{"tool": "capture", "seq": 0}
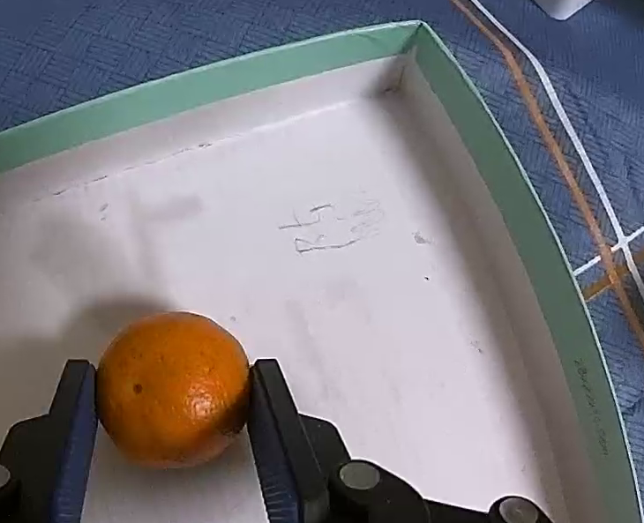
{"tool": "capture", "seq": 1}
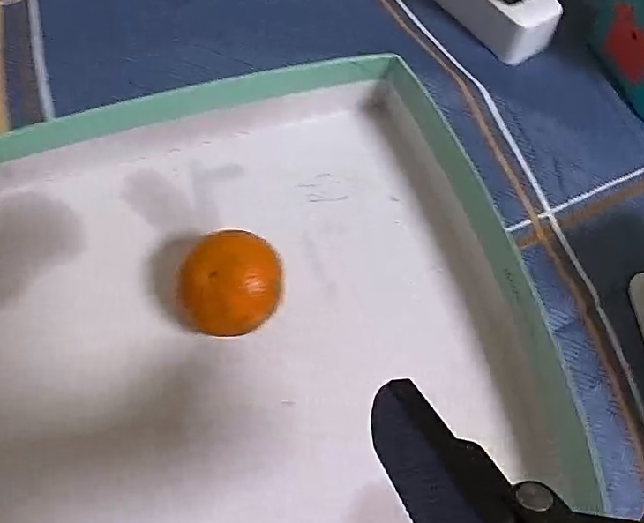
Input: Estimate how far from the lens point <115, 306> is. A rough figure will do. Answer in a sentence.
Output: It's about 186 mm away.
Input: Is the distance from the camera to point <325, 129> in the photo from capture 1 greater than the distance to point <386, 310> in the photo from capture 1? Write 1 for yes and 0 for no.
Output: 1
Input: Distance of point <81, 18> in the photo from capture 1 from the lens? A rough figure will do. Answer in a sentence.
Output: It's 246 mm away.
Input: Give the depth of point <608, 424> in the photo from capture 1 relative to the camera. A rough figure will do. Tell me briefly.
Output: Estimated at 195 mm.
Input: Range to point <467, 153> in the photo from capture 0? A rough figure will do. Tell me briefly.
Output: About 148 mm from the camera.
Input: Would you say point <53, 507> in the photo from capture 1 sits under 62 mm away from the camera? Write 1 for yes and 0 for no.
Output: 0
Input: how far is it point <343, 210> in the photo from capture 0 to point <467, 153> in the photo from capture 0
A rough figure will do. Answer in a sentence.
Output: It comes to 39 mm.
